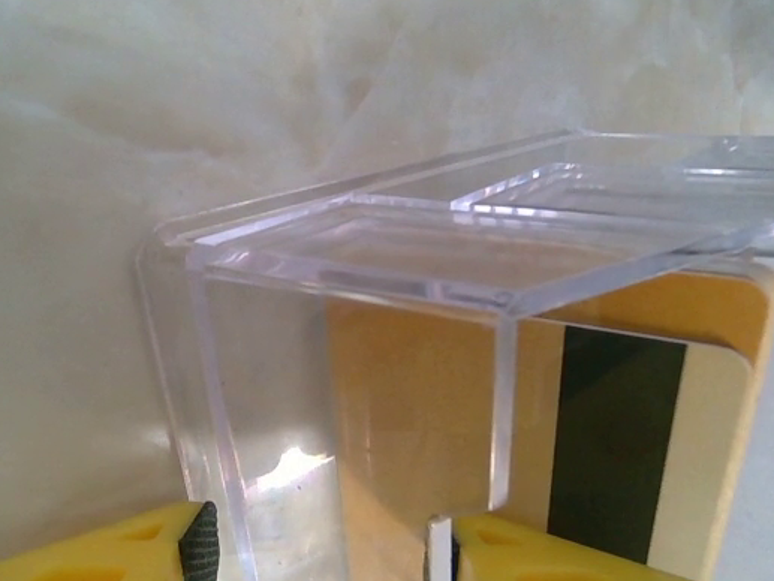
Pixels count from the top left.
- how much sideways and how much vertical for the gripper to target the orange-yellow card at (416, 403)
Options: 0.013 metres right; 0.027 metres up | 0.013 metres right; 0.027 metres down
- 0.013 metres right; 0.027 metres up
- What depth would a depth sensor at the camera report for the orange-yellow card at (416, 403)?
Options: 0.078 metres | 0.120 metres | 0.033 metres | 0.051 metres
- 0.078 metres
